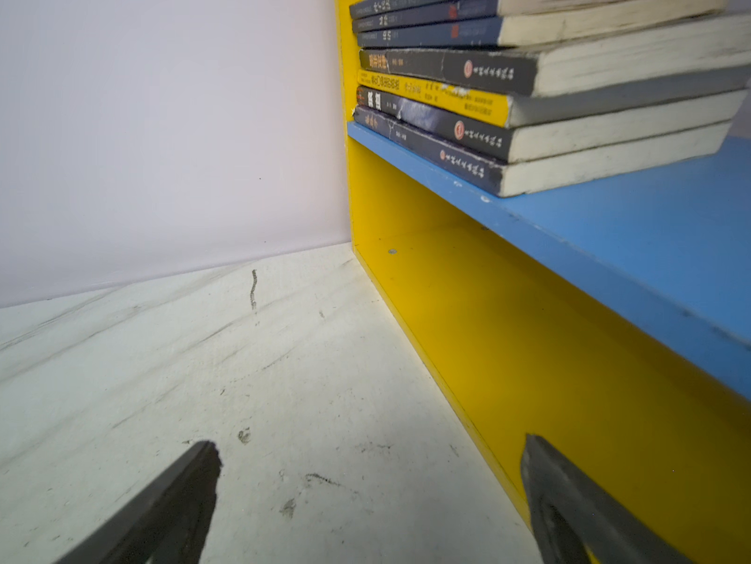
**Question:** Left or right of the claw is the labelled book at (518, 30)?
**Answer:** It's right for the labelled book at (518, 30).

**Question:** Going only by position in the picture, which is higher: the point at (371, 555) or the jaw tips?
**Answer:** In the picture, the jaw tips appear higher than the point at (371, 555).

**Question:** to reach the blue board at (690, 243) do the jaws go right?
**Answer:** yes

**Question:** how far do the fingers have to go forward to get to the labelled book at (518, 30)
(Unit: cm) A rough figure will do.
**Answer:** 9 cm along the approach axis.

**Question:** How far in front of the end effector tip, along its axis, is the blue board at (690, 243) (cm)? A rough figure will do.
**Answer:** 4 cm forward.

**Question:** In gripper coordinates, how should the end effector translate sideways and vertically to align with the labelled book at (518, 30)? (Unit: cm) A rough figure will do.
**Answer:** It's 6 cm right and 11 cm up in the gripper's frame.

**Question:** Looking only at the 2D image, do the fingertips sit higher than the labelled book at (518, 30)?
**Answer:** No.

